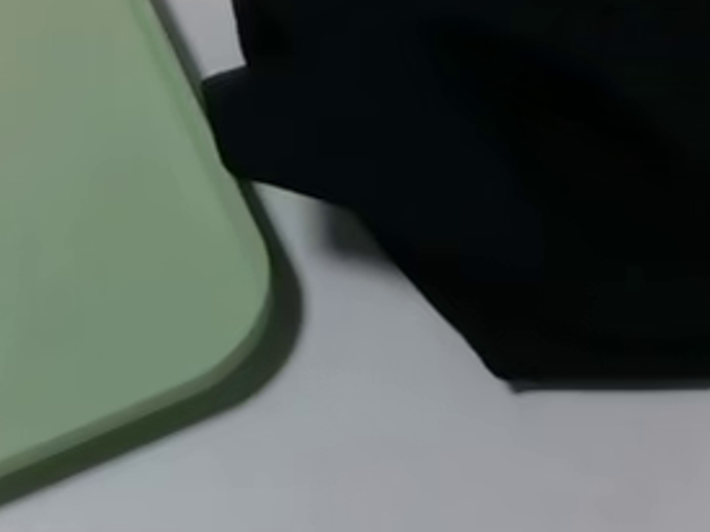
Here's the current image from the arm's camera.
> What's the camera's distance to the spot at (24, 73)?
About 46.2 centimeters from the camera.
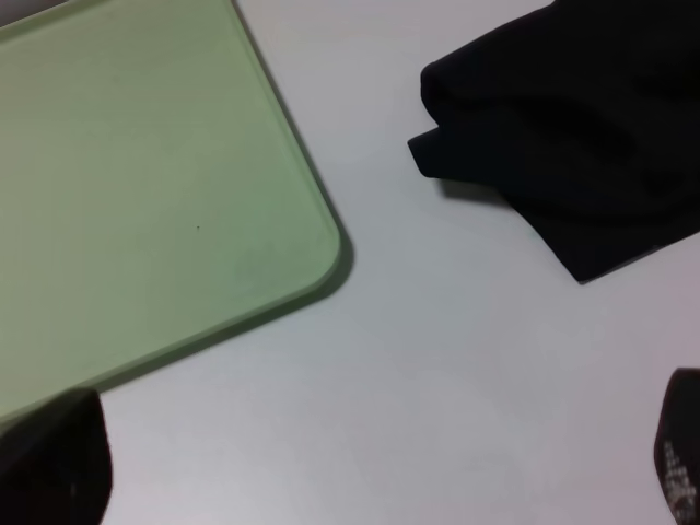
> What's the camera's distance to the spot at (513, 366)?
About 36.1 centimeters from the camera.
